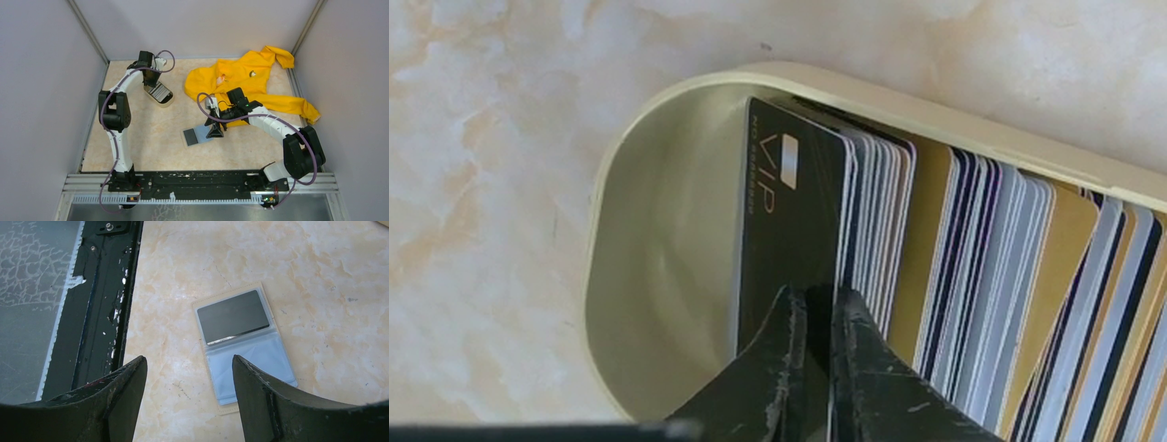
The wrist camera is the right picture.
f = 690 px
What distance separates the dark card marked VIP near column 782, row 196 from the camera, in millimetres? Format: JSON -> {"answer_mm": 149}
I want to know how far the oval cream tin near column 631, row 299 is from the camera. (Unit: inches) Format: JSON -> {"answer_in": 7}
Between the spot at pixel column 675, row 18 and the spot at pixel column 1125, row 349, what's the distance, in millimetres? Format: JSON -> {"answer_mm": 138}
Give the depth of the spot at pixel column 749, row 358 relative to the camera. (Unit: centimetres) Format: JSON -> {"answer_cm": 10}
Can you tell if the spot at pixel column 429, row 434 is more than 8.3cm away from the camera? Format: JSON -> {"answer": false}
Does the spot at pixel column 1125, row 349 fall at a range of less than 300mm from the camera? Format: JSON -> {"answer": true}
